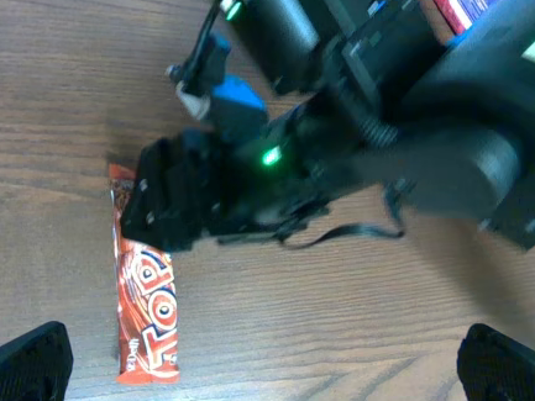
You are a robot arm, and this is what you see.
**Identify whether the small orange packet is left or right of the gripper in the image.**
Going by the photo, left.

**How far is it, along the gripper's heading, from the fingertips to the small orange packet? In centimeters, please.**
19.8 centimeters from the fingertips.

